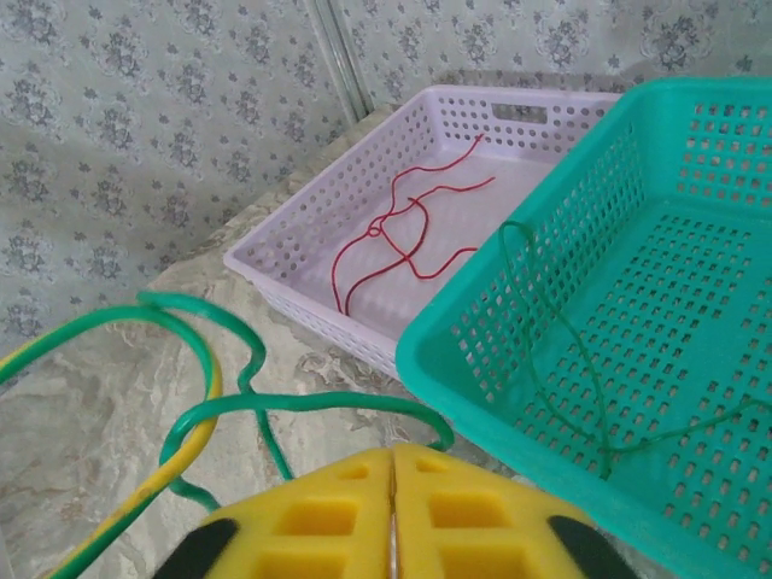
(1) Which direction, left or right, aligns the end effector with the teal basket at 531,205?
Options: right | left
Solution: right
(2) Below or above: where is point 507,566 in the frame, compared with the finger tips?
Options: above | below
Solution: below
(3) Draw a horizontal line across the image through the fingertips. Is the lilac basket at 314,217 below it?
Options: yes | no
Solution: no
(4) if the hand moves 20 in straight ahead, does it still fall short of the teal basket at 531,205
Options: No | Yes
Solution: No
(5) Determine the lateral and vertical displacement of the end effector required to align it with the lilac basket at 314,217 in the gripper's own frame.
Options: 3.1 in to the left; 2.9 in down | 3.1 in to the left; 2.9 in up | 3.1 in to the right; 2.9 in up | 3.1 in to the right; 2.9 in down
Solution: 3.1 in to the left; 2.9 in down
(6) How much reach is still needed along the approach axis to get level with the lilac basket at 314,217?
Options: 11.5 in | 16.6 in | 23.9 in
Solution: 16.6 in
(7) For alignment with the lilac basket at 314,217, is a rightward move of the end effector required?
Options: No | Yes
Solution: No
